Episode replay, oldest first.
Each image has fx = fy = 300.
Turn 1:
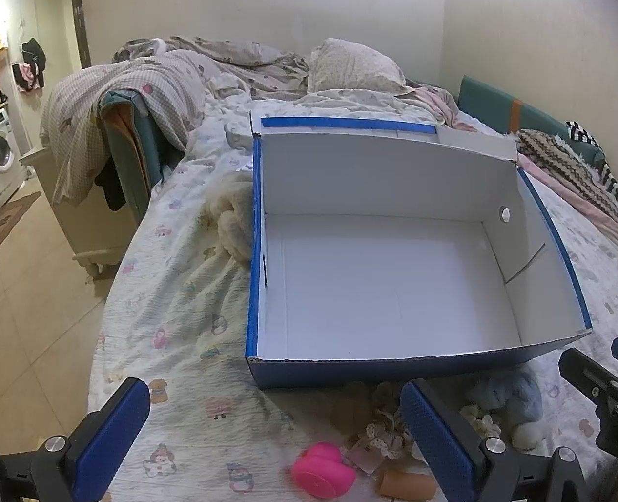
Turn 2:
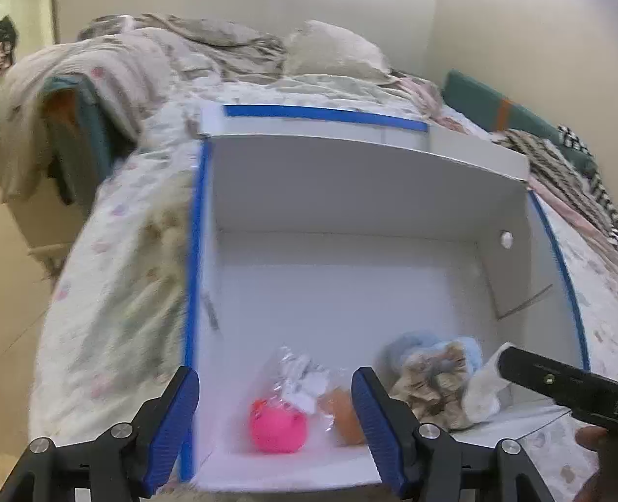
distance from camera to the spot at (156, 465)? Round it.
6 centimetres
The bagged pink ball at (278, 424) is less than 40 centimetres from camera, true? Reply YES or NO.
YES
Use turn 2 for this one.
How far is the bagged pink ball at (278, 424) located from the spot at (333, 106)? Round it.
78 centimetres
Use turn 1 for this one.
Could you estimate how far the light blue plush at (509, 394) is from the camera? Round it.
21 centimetres
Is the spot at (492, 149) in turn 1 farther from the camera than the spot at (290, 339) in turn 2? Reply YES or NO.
YES
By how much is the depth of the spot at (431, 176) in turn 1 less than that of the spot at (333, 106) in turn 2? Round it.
42 centimetres
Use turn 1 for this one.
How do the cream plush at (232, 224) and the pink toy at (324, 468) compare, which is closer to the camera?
the pink toy
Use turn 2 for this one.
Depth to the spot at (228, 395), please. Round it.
22 centimetres
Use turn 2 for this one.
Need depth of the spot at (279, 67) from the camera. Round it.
113 centimetres
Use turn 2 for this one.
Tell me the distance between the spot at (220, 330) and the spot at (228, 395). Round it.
6 centimetres
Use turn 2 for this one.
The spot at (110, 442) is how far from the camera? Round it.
5 centimetres
